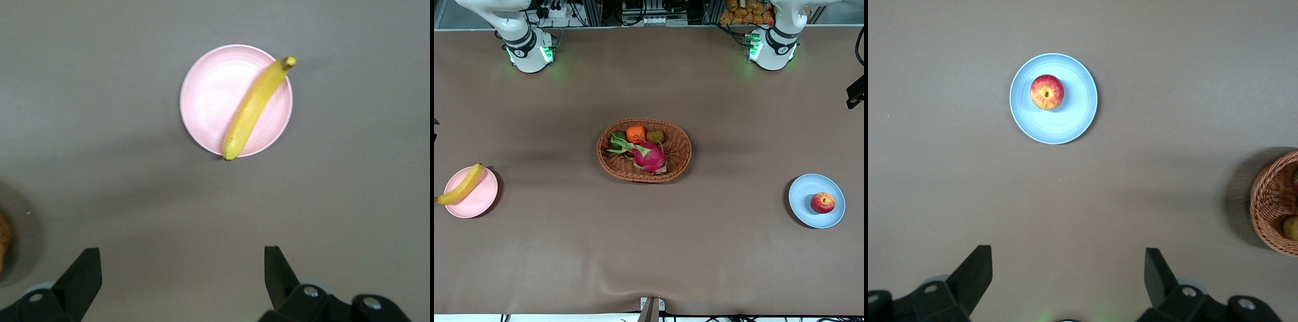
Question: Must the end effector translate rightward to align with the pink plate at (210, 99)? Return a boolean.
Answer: True

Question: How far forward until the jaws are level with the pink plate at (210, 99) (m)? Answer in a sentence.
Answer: In the pointing direction, the distance still to close between the jaws and the pink plate at (210, 99) is 0.364 meters.

